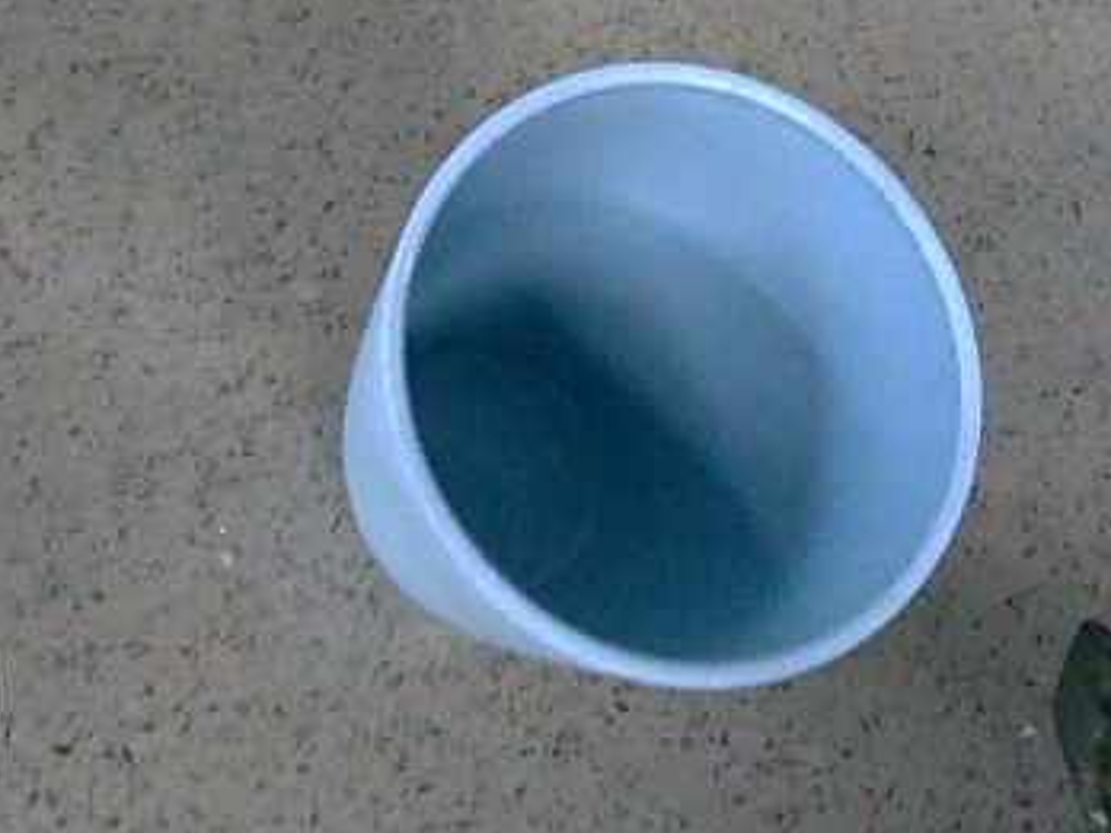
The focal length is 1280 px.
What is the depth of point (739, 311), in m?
0.20
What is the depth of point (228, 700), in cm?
22.7
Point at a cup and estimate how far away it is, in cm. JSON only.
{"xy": [665, 413], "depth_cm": 22.9}
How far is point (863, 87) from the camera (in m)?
0.29
